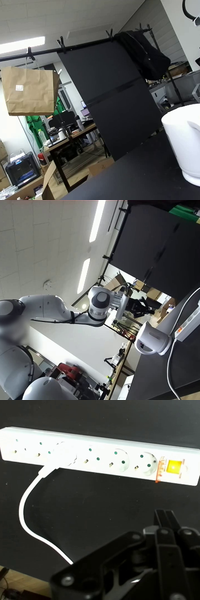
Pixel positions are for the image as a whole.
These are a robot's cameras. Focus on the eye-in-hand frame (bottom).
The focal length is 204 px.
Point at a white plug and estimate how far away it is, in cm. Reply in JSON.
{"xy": [63, 453], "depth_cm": 31.6}
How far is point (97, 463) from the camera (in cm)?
32.4
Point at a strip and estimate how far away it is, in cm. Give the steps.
Pixel: (103, 453)
Edges: (3, 459), (197, 483)
Size in the image = √((197 - 3)² + (483 - 459)²) = 195 px
True size ≈ 32.4 cm
Distance from the camera = focal length × true size / size in the image = 204 × 32.4 / 195 = 33.9 cm
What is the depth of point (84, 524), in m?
0.433
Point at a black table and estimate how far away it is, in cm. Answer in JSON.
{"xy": [116, 510], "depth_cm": 40.5}
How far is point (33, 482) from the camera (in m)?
0.331
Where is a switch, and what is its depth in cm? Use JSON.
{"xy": [173, 467], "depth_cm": 30.4}
